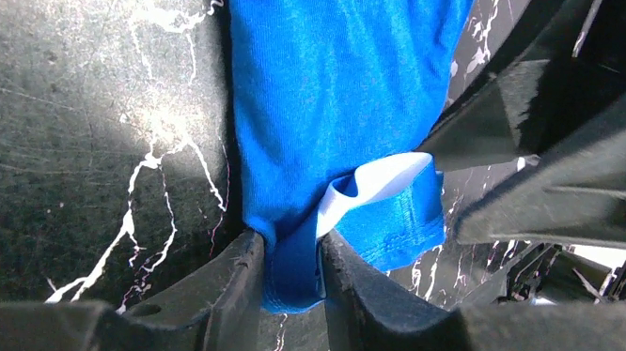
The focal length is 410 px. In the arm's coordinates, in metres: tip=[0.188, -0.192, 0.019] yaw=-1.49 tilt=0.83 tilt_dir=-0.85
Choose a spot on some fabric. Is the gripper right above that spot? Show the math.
Fabric: pixel (349, 22)
Spot straight below the gripper: (289, 235)
Error right in the picture ≈ 0.019 m
Error up in the picture ≈ 0.072 m
Picture right, in the arm's axes = (cos(yaw), sin(yaw)) = (cos(-1.49), sin(-1.49)) = (0.081, -0.997)
Picture up, in the arm's axes = (-sin(yaw), cos(yaw)) = (0.997, 0.081)
Move = error right × picture right + error up × picture up = 0.019 × (0.081, -0.997) + 0.072 × (0.997, 0.081) = (0.073, -0.013) m
Goal = tip + move = (0.188, -0.192) + (0.073, -0.013) = (0.261, -0.205) m
Distance to move = √(0.073² + (-0.013)²) = 0.074 m
Lined up (within 0.02 m)? 0.074 ≥ 0.02, so no
